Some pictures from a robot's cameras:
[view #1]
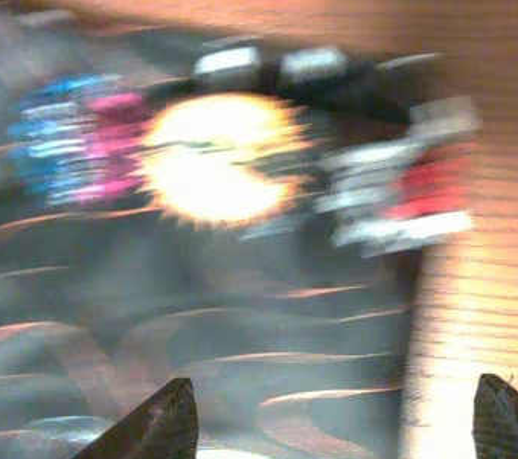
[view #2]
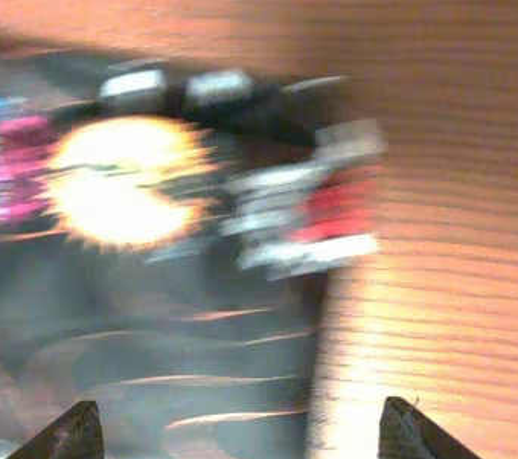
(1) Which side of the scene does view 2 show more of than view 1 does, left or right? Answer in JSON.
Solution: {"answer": "right"}
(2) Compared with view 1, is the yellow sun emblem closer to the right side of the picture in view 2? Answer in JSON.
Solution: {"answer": "no"}
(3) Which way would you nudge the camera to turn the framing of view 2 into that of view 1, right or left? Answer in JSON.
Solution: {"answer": "left"}
